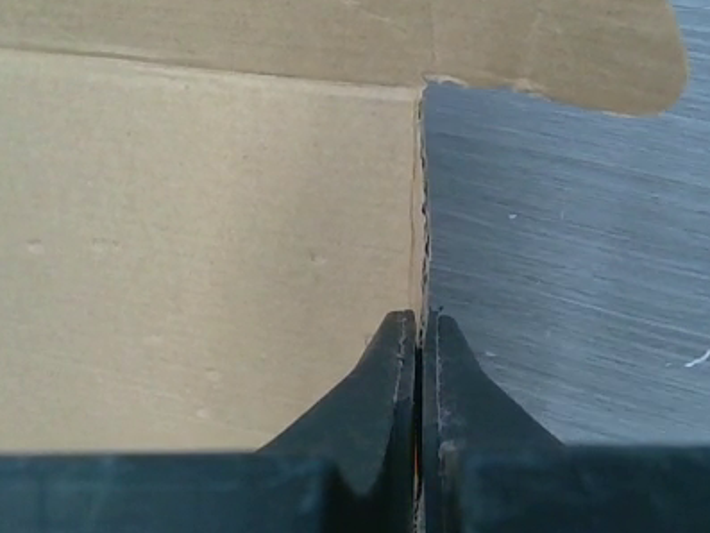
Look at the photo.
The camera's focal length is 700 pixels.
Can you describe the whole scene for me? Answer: A piece of plain brown cardboard with a creased fold and a flap along the top lies over a grey, streaky surface that looks like brushed metal. Two dark, pointed gripper fingers reach in from the bottom, with their tips at the cardboard's cut edge. A few small pale specks and a white curved scrap are on the grey surface at the right.
I need to know which is nearer the camera, the spot at pixel (576, 260) or the point seen at (135, 215). Format: JSON Answer: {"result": "point seen at (135, 215)"}
The point seen at (135, 215) from the spot at pixel (503, 11), distance (inches)? Format: JSON Answer: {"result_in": 4.9}
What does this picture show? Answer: It shows a close view of a dark two-fingered gripper at the edge of a piece of brown cardboard, with a scratched grey surface beside it.
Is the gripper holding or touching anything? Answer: It seems to be gripping the cardboard's edge.
